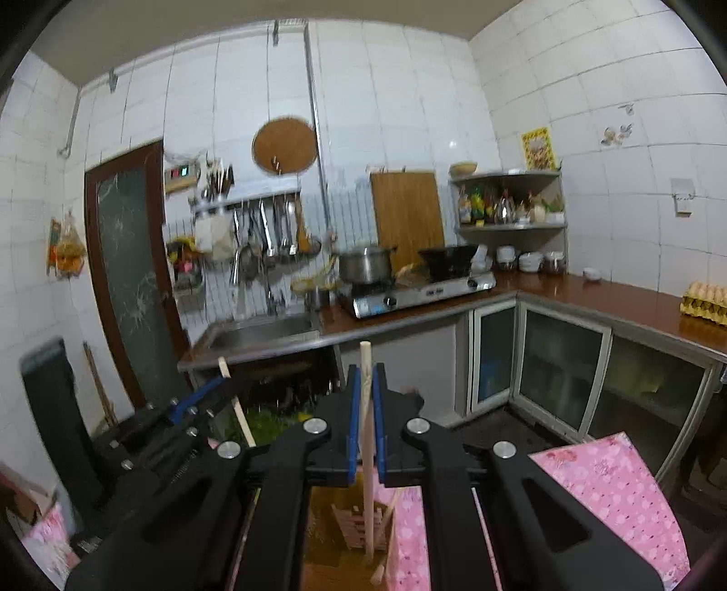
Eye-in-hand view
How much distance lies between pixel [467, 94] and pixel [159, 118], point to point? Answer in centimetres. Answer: About 209.5 centimetres
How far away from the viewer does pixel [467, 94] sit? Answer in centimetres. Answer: About 156.8 centimetres
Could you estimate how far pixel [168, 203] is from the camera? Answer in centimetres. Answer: About 120.3 centimetres
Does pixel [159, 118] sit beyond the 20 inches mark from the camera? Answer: Yes
